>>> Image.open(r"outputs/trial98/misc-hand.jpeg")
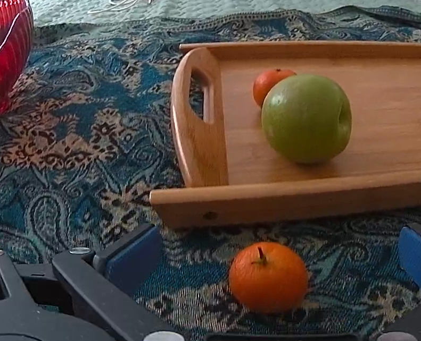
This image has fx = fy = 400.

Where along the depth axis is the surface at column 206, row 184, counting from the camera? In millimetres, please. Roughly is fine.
223 mm
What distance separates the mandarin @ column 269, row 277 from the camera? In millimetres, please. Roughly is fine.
165 mm
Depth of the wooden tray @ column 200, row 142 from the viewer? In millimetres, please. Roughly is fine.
251 mm
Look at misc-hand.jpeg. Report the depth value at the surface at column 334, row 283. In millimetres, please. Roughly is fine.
184 mm
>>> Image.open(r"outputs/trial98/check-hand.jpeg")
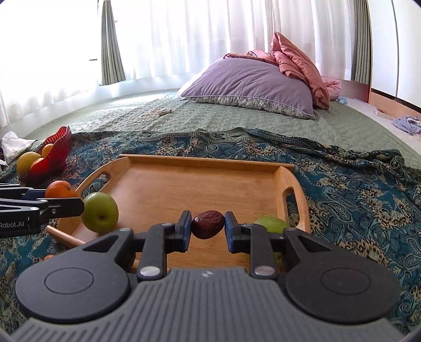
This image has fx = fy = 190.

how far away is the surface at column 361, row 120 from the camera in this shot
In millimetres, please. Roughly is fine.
698 mm
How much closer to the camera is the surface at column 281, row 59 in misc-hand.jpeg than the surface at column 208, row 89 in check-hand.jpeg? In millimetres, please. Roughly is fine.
528 mm
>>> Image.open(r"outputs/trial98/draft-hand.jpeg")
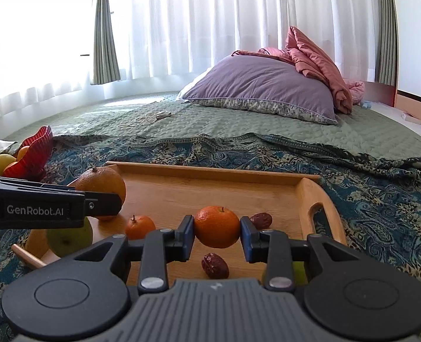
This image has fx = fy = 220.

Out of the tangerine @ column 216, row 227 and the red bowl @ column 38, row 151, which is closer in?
the tangerine
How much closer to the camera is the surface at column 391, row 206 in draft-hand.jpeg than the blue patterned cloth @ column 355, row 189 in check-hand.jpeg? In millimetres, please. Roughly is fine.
47 mm
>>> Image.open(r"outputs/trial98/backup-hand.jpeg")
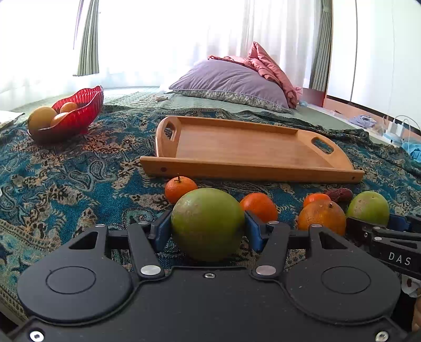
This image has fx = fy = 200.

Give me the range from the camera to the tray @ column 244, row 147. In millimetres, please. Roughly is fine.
363 mm
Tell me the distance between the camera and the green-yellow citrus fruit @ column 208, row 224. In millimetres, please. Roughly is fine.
116 mm
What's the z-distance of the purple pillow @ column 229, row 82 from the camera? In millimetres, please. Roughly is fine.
991 mm
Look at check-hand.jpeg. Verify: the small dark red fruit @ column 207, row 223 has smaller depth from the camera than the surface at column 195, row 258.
yes
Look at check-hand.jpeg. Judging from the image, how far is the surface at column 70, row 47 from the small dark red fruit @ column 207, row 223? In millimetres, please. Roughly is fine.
1778 mm
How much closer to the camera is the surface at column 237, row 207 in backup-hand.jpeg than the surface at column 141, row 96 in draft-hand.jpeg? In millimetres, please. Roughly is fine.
1435 mm
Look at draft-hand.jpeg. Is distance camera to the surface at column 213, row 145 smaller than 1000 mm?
yes
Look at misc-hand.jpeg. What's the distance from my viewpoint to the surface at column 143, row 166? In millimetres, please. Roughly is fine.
271 mm
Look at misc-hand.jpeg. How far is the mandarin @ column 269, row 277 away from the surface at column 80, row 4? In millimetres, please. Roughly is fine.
832 mm
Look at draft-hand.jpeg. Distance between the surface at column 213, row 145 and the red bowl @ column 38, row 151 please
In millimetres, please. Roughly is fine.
394 mm
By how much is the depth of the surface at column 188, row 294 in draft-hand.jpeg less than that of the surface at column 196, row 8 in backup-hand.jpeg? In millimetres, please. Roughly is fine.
1251 mm
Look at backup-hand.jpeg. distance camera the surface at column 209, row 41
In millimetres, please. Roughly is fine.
1470 mm
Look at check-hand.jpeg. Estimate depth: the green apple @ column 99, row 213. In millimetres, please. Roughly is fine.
224 mm
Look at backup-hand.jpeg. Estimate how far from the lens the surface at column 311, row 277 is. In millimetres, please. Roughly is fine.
52 mm
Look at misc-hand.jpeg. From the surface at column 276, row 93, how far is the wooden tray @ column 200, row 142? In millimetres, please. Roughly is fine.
57 mm
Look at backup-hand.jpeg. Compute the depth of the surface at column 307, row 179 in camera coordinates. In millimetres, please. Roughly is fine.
271 mm
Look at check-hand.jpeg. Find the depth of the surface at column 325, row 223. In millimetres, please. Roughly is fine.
244 mm
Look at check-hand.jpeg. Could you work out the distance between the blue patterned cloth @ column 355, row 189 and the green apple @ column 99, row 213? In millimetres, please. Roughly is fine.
437 mm
